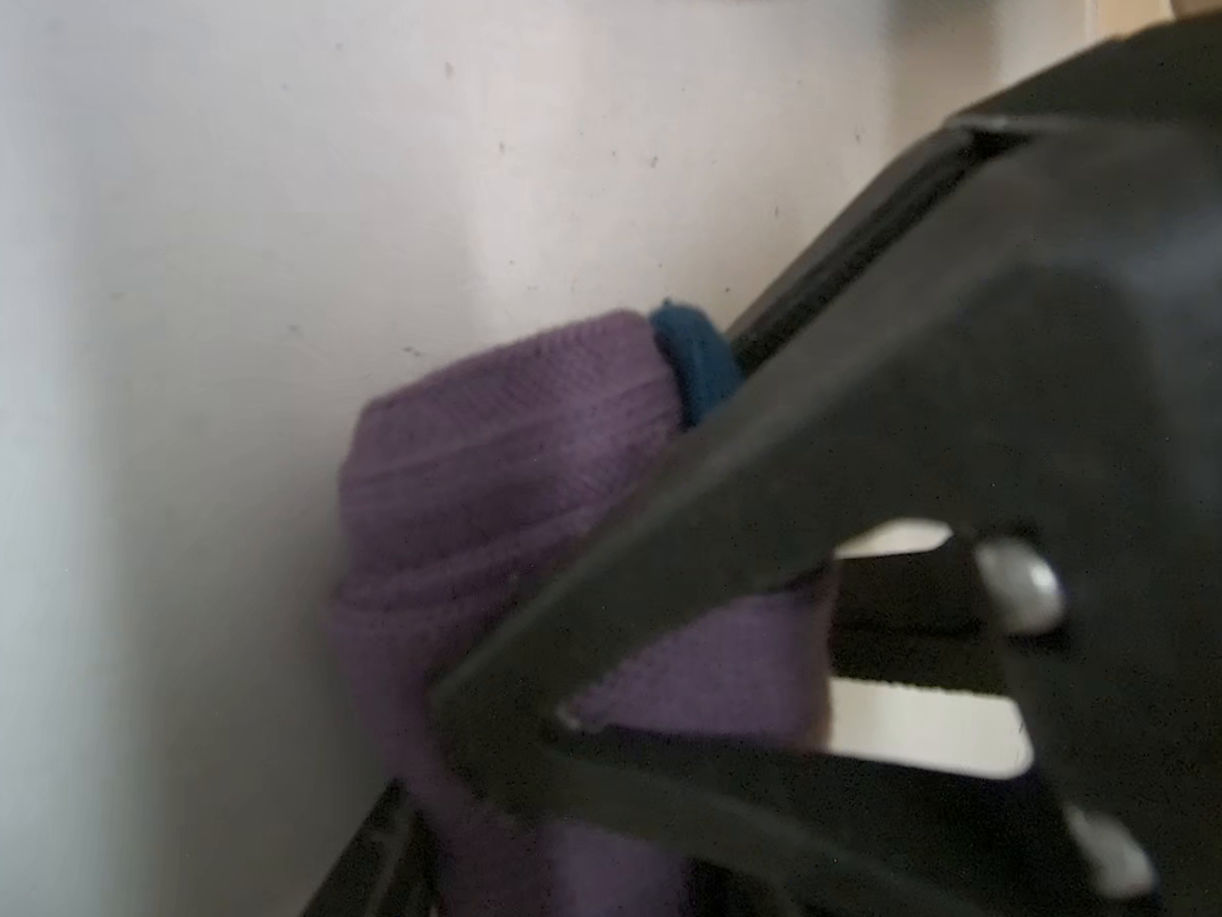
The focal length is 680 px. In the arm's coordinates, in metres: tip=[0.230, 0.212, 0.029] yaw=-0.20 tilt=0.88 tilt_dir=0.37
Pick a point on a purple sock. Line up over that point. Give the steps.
Purple sock: pixel (495, 457)
Going straight down, the gripper lands at: (568, 802)
Gap right in the picture ≈ -0.022 m
Gap up in the picture ≈ 0.048 m
Picture right, in the arm's axes = (cos(yaw), sin(yaw)) = (cos(-0.20), sin(-0.20)) = (0.980, -0.199)
Picture up, in the arm's axes = (-sin(yaw), cos(yaw)) = (0.199, 0.980)
Move = gap right × picture right + gap up × picture up = -0.022 × (0.980, -0.199) + 0.048 × (0.199, 0.980) = (-0.012, 0.051) m
New position = tip + move = (0.230, 0.212) + (-0.012, 0.051) = (0.218, 0.263) m
Length of the move = √((-0.012)² + 0.051²) = 0.052 m
Lined up already (within 0.02 m)? 0.052 ≥ 0.02, so no
